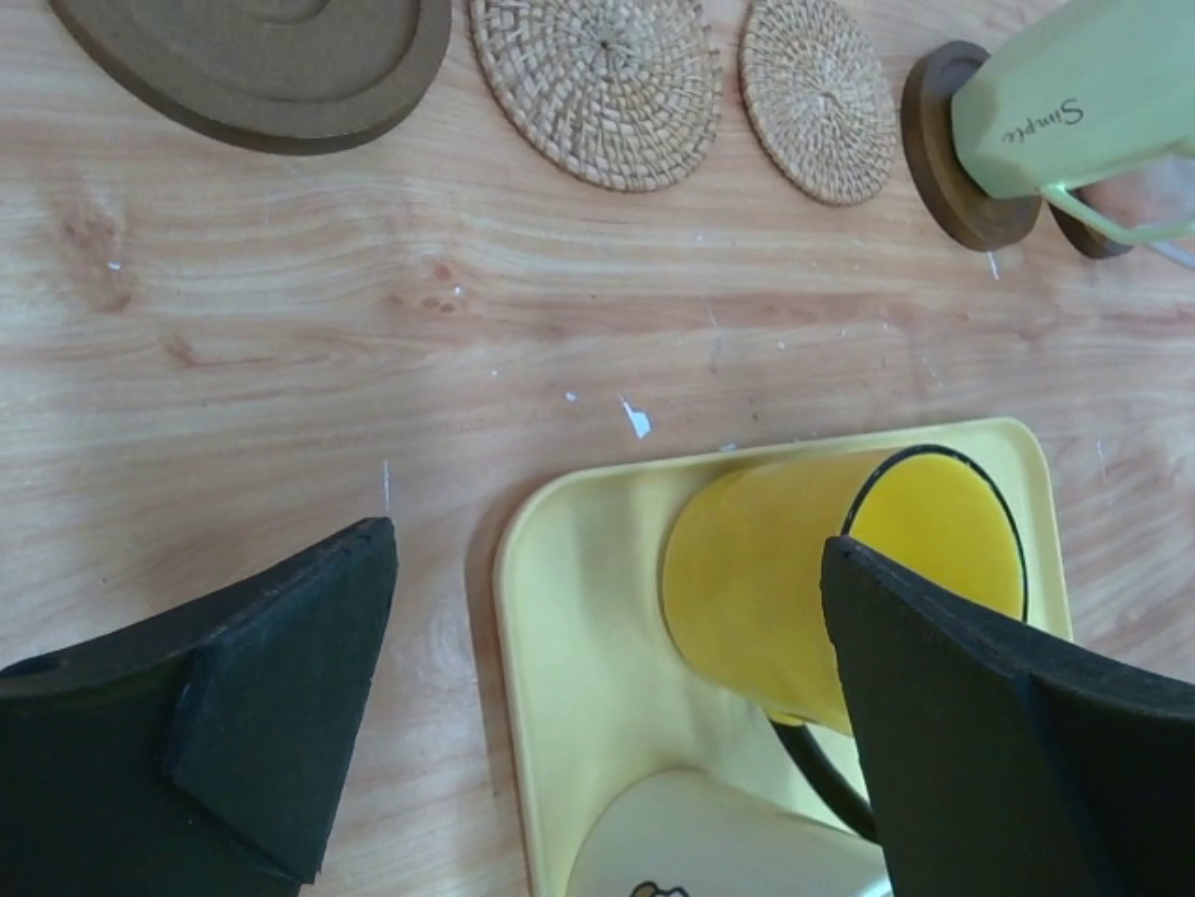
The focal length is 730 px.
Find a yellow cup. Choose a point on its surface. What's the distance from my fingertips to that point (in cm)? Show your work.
Where the fingertips would meet: at (605, 546), depth ≈ 14.9 cm
Yellow cup: at (744, 621), depth ≈ 21.9 cm
Forward = object depth - fingertip depth = 21.9 - 14.9 = 7.0 cm
Right of the fingertips ≈ 4.1 cm
Down from the fingertips ≈ 3.1 cm
Total distance = √(forward² + right² + down²) = √(7.0² + 4.1² + 3.1²) = 8.7 cm
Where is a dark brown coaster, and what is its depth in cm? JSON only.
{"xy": [271, 75], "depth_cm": 20.0}
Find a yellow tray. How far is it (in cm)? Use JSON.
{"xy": [607, 709], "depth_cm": 24.4}
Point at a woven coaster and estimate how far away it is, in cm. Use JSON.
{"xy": [607, 83], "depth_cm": 26.4}
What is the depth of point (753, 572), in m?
0.22
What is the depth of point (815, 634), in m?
0.19
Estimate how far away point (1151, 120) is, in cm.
29.7
